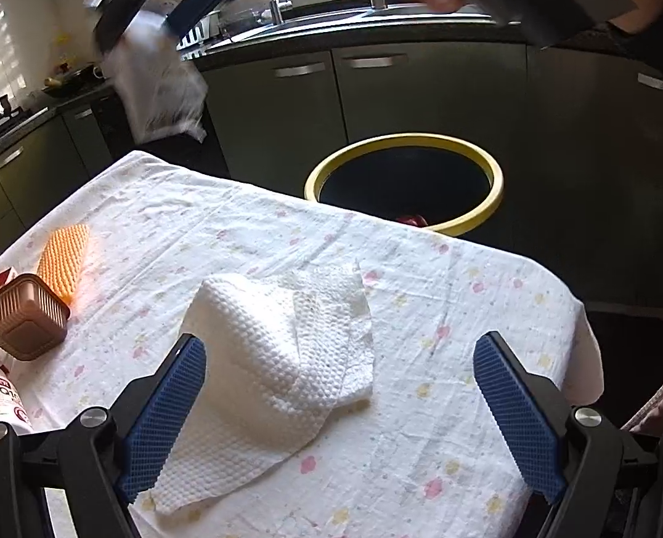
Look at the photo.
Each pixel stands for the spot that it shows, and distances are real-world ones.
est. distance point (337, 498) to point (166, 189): 39 centimetres
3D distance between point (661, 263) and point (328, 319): 98 centimetres
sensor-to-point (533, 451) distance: 8 centimetres
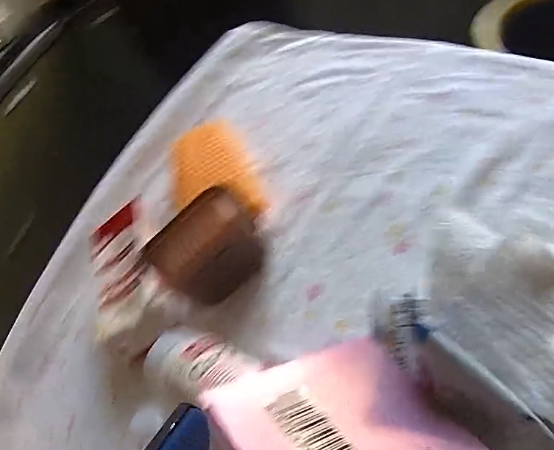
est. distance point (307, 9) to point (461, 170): 85 centimetres
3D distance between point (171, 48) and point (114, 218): 110 centimetres
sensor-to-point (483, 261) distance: 17 centimetres
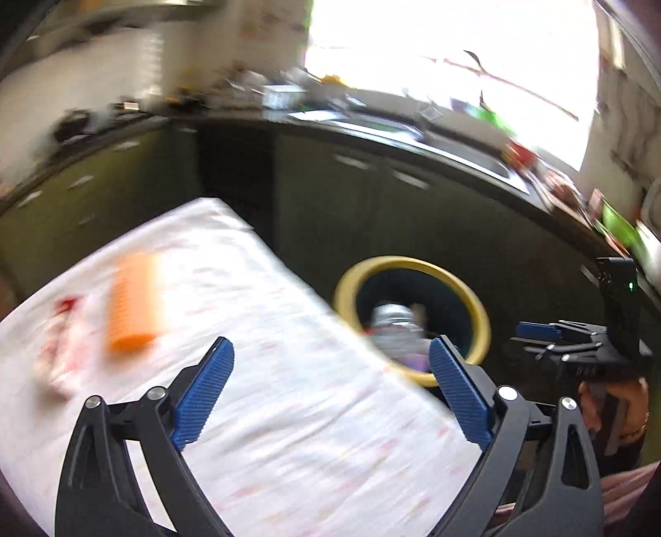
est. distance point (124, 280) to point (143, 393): 14 centimetres
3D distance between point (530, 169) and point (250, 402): 111 centimetres
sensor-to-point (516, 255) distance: 54 centimetres
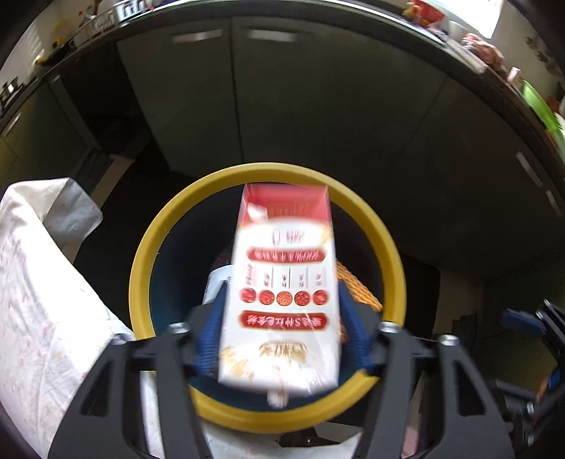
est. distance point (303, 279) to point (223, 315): 4 centimetres
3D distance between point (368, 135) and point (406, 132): 8 centimetres
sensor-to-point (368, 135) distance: 39 centimetres
